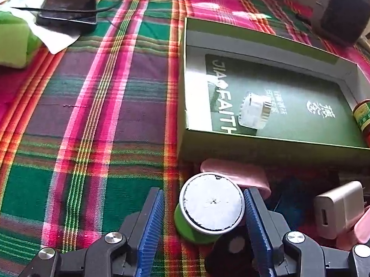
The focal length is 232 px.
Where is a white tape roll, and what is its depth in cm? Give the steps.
Pixel: (254, 110)
Endpoints: (251, 128), (259, 95)
Span in pixels = √((259 − 251)² + (128 − 95)²) = 34 px
Actual span ≈ 2.7 cm
Depth = focal length × actual span / span in pixels = 232 × 2.7 / 34 = 18.4 cm
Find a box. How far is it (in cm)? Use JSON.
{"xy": [278, 153], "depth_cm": 15.2}
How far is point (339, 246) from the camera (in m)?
0.137
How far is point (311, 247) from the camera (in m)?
0.069
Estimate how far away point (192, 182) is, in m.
0.118
